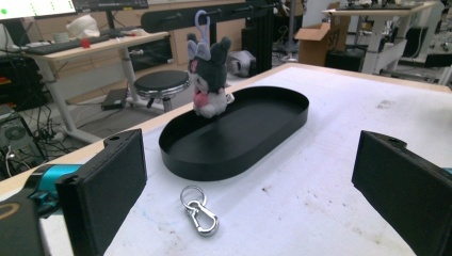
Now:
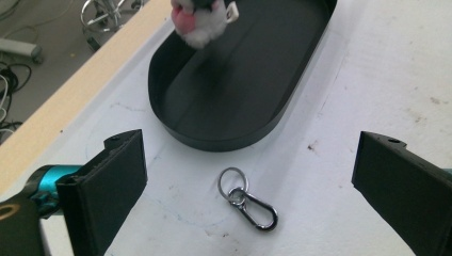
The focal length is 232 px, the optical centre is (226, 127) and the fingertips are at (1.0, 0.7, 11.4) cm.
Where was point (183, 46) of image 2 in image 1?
[197, 118]
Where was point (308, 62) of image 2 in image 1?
[282, 141]
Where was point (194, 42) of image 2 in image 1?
[206, 111]
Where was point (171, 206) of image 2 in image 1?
[142, 206]
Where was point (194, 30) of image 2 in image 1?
[206, 104]
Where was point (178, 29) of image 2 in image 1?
[196, 105]
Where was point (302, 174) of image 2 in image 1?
[250, 204]
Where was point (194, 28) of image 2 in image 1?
[207, 103]
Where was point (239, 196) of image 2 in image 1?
[194, 207]
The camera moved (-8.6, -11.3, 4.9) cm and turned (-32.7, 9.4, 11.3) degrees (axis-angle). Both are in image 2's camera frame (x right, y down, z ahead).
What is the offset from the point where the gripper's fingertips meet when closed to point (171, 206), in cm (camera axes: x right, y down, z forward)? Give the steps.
In image 1: (142, 206)
Lens distortion: small
Without the rotation = (142, 206) rotated by (32.7, -9.4, -11.3) degrees = (105, 90)
Parallax in y = 90 - 206 = -116 px
Pixels from centre = 90 - 127 = -37 px
Depth = (focal length * move down - pixels from centre * move ahead) / parallax = (232 * (-11.3) - (-37) * 4.9) / (-116) = (-2621.6 - (-181.3)) / (-116) = -2440.3 / (-116) = 21.0 cm
Right of the camera = (x - centre x) * depth / focal length = (171 - 226) * 21.0 / 232 = -5.0 cm
Down from the camera = (y - centre y) * depth / focal length = (206 - 127) * 21.0 / 232 = 7.2 cm
Offset = (right, down, depth) - fingertips = (-5.0, 7.2, 21.0) - (1.0, 0.7, 11.4) = (-6.0, 6.5, 9.6) cm
Would the fingertips close on that exact spot? no
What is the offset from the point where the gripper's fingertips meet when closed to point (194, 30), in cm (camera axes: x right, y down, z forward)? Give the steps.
In image 1: (206, 104)
Lens distortion: small
Without the rotation = (206, 104) rotated by (32.7, -9.4, -11.3) degrees = (134, -49)
Parallax in y = -49 - 30 = -79 px
Pixels from centre = -49 - 127 = -176 px
Depth = (focal length * move down - pixels from centre * move ahead) / parallax = (232 * (-11.3) - (-176) * 4.9) / (-79) = (-2621.6 - (-862.4)) / (-79) = -1759.2 / (-79) = 22.3 cm
Right of the camera = (x - centre x) * depth / focal length = (194 - 226) * 22.3 / 232 = -3.1 cm
Down from the camera = (y - centre y) * depth / focal length = (30 - 127) * 22.3 / 232 = -9.3 cm
Offset = (right, down, depth) - fingertips = (-3.1, -9.3, 22.3) - (1.0, 0.7, 11.4) = (-4.1, -10.0, 10.9) cm
Would the fingertips close on that exact spot? no
